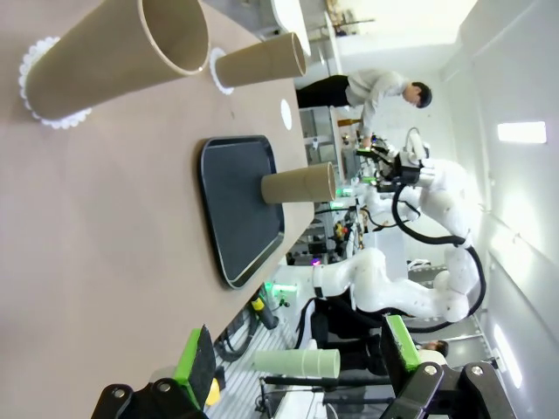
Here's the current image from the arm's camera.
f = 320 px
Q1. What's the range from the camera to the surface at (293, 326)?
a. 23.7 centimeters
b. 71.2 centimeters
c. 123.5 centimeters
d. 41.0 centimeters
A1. c

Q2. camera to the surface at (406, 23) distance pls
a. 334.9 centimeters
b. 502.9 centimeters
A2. a

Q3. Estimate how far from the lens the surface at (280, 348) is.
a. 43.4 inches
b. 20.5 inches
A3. a

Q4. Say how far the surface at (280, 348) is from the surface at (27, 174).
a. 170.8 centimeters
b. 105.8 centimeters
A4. b

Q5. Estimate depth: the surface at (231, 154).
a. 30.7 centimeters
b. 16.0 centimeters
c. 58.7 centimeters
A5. c

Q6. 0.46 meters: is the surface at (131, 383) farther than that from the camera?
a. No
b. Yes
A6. a

